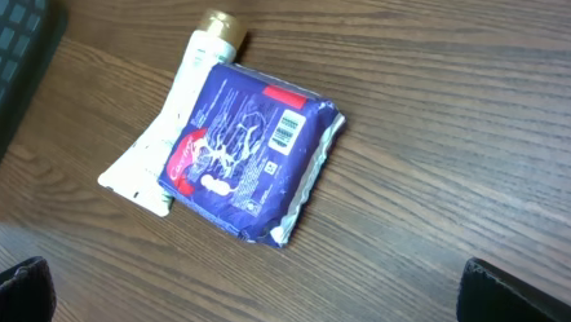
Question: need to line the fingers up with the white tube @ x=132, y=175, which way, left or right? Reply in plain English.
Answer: I'm going with left.

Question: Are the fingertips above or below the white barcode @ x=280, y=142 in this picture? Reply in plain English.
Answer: In the picture, the fingertips are below the white barcode @ x=280, y=142.

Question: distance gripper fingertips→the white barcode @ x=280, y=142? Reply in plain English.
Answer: Roughly 23.7 cm.

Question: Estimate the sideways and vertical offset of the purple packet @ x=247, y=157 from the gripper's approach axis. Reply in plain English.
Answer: Move 0.6 cm to the left and 9.2 cm down.

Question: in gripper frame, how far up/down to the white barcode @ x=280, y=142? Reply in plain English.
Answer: The up/down offset of the white barcode @ x=280, y=142 from the tool axis, in gripper coordinates, is 7.7 cm down.

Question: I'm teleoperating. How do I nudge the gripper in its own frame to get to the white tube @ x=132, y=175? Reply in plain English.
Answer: The fingertips will meet the white tube @ x=132, y=175 after a gripper-frame move of 12.1 cm to the left, 14.3 cm down and 28.3 cm forward.

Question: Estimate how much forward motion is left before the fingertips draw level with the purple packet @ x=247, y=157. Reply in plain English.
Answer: 22.7 cm in the pointing direction.

